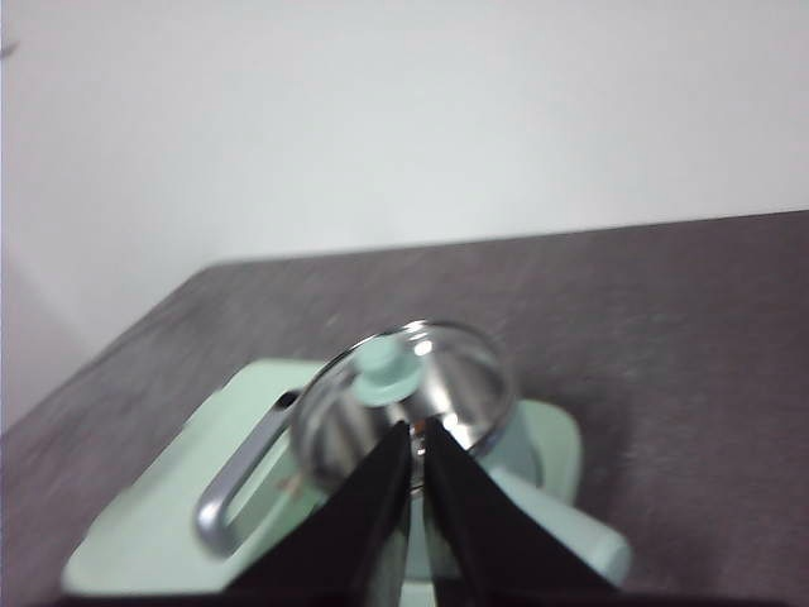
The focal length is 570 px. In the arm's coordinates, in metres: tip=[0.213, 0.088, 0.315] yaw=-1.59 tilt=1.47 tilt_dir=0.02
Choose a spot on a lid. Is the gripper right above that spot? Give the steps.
Lid: at (422, 369)
Going straight down, the gripper lands: below the image
Offset right in the image ≈ -0.040 m
Offset up in the image ≈ 0.215 m
Image right, in the arm's axes = (cos(yaw), sin(yaw)) = (cos(-1.59), sin(-1.59)) = (-0.019, -1.000)
Image up, in the arm's axes = (-sin(yaw), cos(yaw)) = (1.000, -0.019)
Move = offset right · image right + offset up · image up = -0.040 · (-0.019, -1.000) + 0.215 · (1.000, -0.019) = (0.216, 0.036) m
New position = tip + move = (0.213, 0.088) + (0.216, 0.036) = (0.429, 0.124) m
Distance to move = √(0.216² + 0.036²) = 0.219 m
Lined up (within 0.02 m)? 0.219 ≥ 0.02, so no
